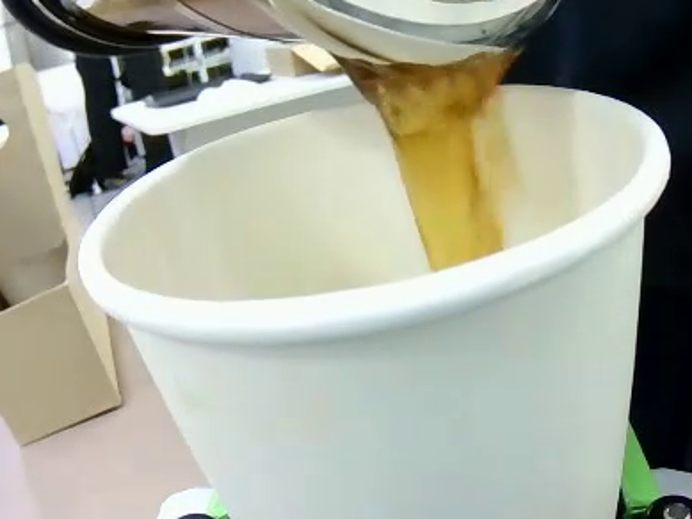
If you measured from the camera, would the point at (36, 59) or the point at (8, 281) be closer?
the point at (8, 281)
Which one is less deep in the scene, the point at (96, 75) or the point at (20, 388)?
the point at (20, 388)
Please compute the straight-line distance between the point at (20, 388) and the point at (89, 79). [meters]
approximately 4.48 metres
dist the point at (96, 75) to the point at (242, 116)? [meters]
approximately 3.35 metres
